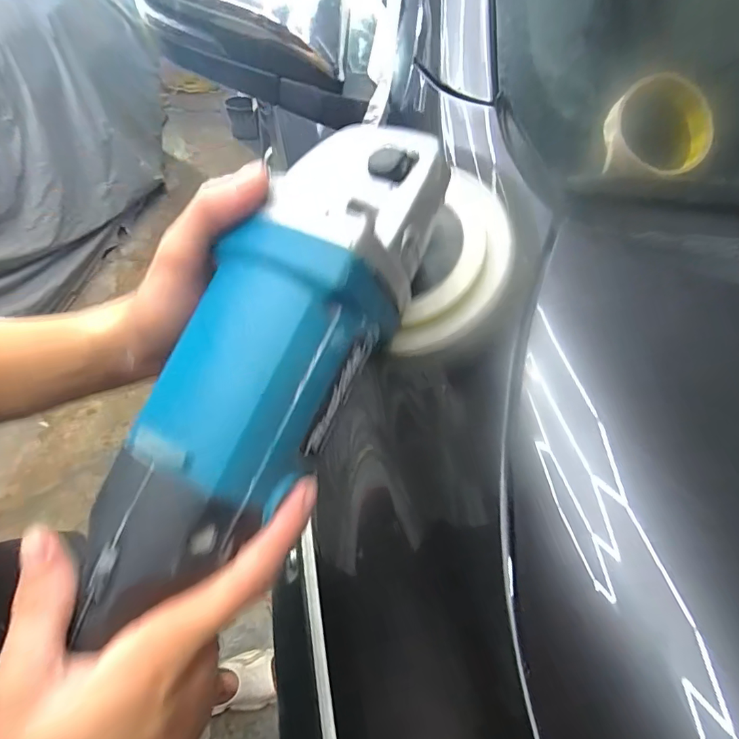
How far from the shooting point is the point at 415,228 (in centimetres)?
22.8

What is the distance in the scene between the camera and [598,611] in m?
0.580

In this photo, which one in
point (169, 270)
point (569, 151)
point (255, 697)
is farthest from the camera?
point (255, 697)

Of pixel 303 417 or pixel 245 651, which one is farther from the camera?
pixel 245 651

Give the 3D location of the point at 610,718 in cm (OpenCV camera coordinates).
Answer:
(27.7, 40.2, 51.5)

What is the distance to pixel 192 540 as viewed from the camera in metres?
0.184

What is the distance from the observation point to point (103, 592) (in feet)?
0.593

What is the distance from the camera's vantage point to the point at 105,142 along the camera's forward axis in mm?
1843

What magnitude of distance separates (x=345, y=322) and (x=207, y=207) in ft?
0.270

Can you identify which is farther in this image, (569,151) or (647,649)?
(647,649)

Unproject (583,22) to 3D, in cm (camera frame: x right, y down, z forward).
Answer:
(19.3, -31.3, 40.4)

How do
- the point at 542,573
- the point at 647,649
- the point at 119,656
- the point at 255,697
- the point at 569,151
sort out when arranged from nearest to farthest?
the point at 119,656 → the point at 569,151 → the point at 647,649 → the point at 542,573 → the point at 255,697

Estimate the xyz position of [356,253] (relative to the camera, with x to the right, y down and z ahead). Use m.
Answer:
(-0.006, -0.050, 0.191)

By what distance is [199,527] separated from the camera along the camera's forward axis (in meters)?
0.184

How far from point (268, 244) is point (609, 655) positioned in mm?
639

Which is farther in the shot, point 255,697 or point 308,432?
point 255,697

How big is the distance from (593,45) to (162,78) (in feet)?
6.456

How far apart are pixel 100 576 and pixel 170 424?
0.066 meters

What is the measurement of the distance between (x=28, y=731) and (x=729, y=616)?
0.751 meters

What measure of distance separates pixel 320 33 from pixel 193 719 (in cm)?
54.4

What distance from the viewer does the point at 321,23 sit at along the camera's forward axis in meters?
0.445

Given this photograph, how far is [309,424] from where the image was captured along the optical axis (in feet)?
0.680

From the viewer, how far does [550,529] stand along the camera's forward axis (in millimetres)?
635
